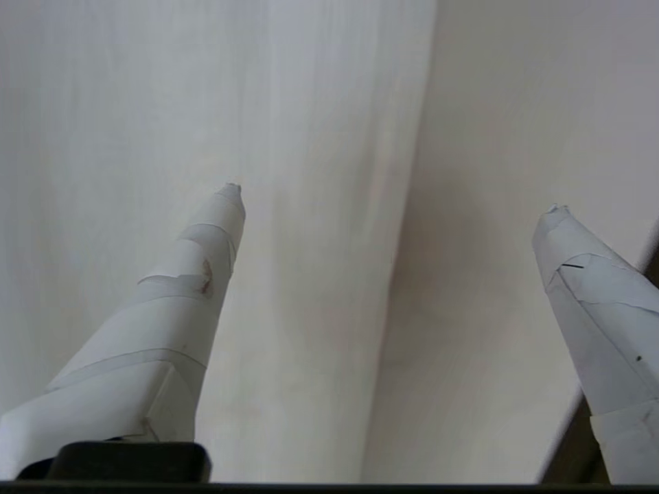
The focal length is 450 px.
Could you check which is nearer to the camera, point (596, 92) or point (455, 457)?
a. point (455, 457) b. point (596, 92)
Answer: b
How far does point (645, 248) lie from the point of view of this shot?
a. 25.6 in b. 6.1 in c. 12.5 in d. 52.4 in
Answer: c
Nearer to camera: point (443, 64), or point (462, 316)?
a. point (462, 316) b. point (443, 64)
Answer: b
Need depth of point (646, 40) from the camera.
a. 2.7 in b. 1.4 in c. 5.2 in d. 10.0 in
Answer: d
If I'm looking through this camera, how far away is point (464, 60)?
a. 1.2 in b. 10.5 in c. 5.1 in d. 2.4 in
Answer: b
